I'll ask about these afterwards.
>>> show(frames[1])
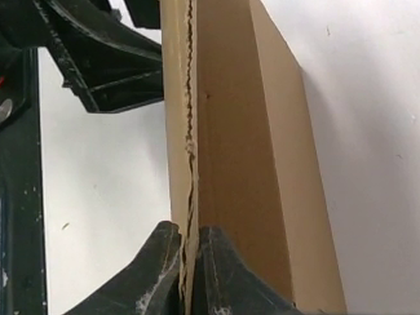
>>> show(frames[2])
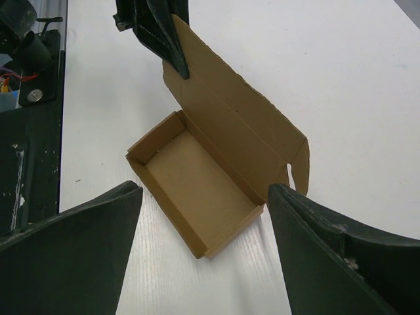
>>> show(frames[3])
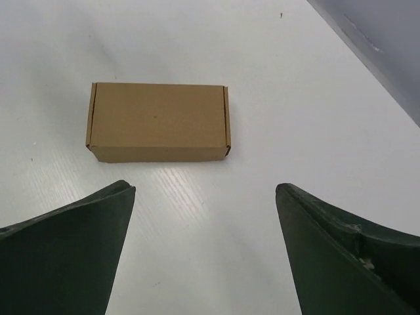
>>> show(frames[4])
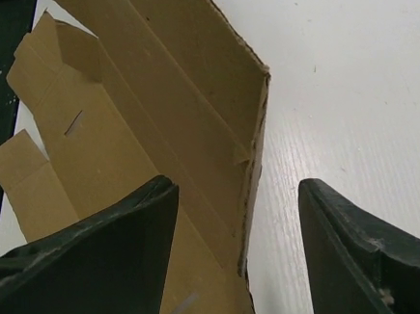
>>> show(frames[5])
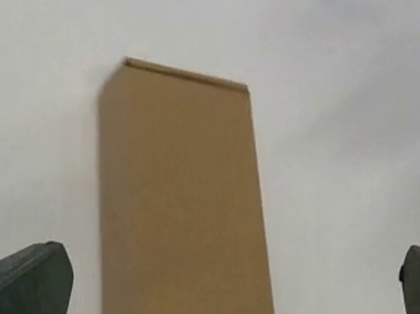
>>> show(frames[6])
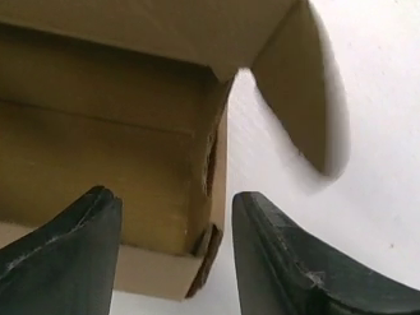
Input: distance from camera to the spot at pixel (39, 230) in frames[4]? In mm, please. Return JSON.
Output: {"result_mm": 332}
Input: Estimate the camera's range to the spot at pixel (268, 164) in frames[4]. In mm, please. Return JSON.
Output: {"result_mm": 328}
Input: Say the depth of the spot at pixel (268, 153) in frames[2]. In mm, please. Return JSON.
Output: {"result_mm": 247}
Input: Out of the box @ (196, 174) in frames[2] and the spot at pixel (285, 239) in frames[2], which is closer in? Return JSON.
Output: {"result": "spot at pixel (285, 239) in frames[2]"}
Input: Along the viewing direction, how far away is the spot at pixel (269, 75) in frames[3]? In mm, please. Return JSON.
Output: {"result_mm": 435}
